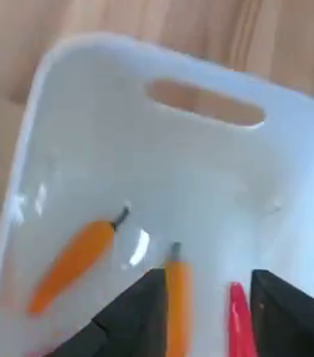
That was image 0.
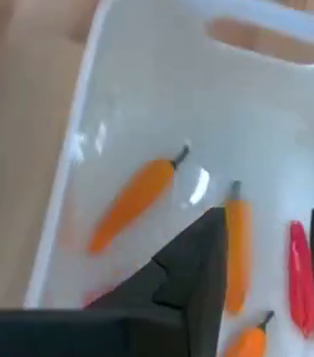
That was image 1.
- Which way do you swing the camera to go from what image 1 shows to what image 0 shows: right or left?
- right
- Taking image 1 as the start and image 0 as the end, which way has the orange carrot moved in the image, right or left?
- left
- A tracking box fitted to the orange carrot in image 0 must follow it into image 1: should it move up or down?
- up
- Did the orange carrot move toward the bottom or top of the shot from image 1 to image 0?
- bottom
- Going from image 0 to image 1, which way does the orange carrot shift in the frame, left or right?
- right
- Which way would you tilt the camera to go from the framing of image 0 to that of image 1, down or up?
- down
